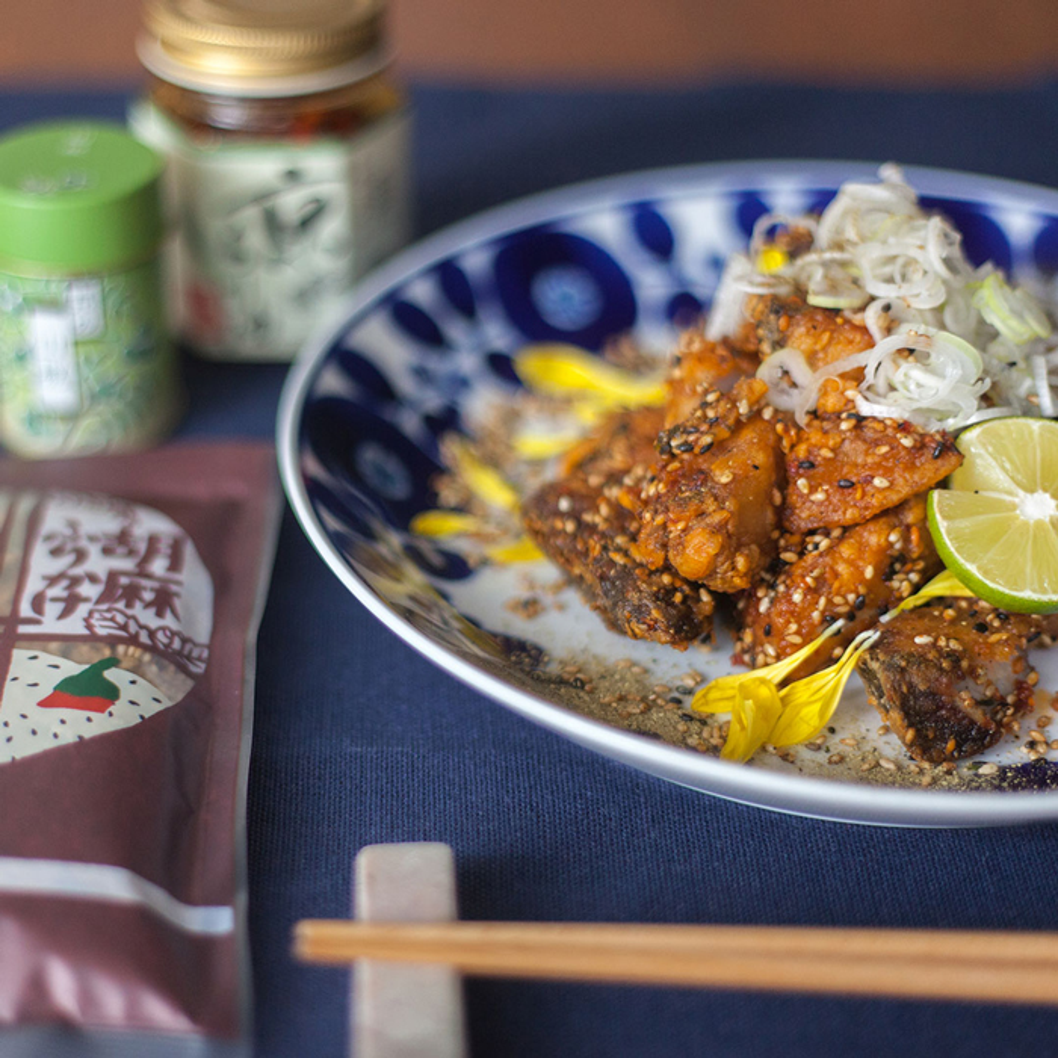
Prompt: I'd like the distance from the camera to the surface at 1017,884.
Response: about 33.9 cm

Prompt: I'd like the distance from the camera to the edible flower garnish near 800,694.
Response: about 35.9 cm

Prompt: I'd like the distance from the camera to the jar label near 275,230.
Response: about 45.2 cm

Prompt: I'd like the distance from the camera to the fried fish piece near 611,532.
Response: about 38.3 cm

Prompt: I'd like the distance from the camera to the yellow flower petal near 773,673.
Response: about 36.4 cm

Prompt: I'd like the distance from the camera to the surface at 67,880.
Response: about 32.0 cm

